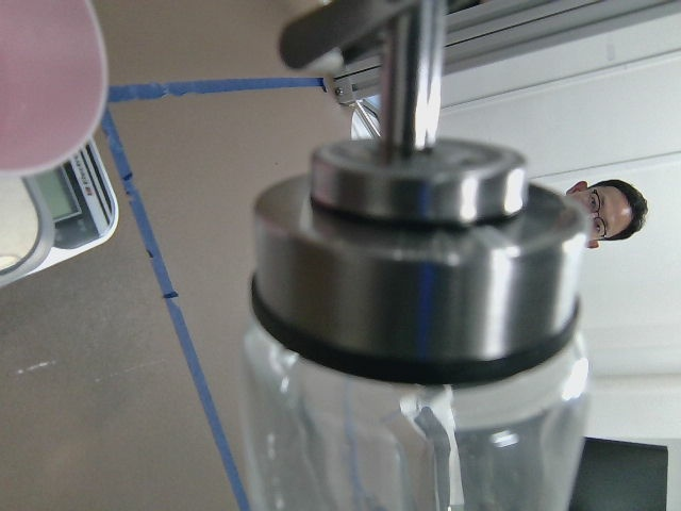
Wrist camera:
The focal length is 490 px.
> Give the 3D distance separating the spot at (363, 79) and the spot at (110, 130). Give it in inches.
About 14.8 inches
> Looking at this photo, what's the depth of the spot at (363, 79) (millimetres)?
About 597 millimetres
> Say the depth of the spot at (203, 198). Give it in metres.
About 0.361 metres
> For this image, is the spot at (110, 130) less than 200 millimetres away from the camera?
No
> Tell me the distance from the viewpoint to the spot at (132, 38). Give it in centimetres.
About 31.5 centimetres
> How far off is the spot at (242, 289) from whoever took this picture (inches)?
About 15.4 inches
